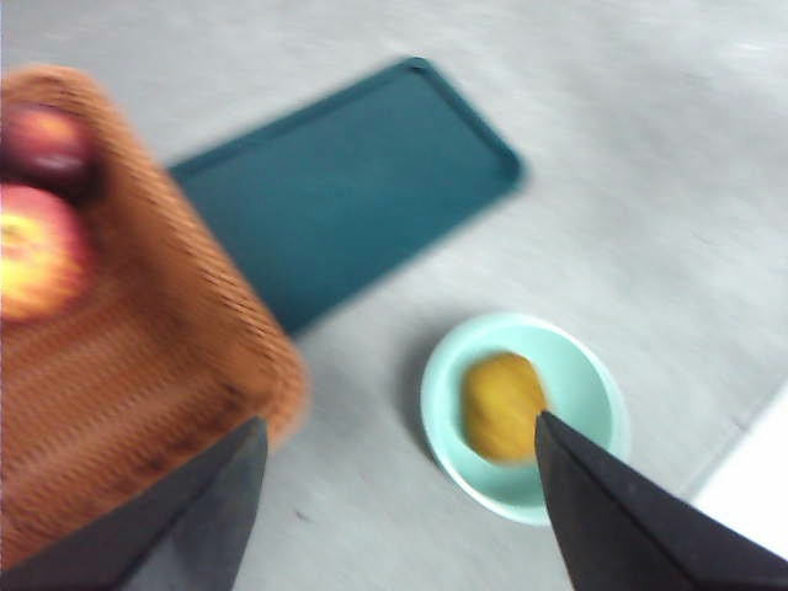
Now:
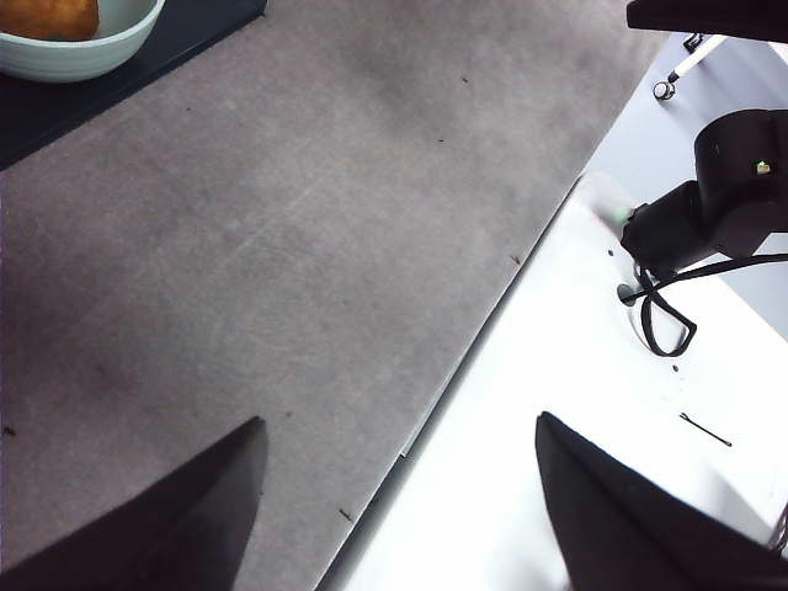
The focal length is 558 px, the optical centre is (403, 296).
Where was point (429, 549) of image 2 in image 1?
out of view
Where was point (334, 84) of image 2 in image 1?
[573, 248]
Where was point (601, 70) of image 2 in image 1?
out of view
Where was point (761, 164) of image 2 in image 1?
out of view
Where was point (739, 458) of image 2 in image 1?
out of view
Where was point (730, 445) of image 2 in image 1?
out of view
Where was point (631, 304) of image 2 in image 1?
out of view
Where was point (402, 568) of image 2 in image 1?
out of view
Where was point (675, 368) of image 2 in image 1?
out of view
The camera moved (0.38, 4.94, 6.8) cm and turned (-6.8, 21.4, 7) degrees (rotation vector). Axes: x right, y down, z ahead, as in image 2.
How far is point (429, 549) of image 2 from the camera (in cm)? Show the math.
Match in image 1: out of view, so can't triangulate
Estimated depth: about 30.6 cm
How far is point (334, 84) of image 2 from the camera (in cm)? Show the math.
Match in image 1: (573, 248)
Lens distortion: small
Corrected for the turn = (573, 248) rotated by (6.8, -21.4, -7) degrees = (350, 175)
Parallax in y = 175 - 84 = 91 px
Pixels from centre = 175 - 296 = -121 px
Depth = (focal length * move down - pixels from centre * move ahead) / parallax = (558 * 4.94 - (-121) * 6.8) / 91 = (2756.52 - (-822.8)) / 91 = 3579.32 / 91 = 39.3 cm
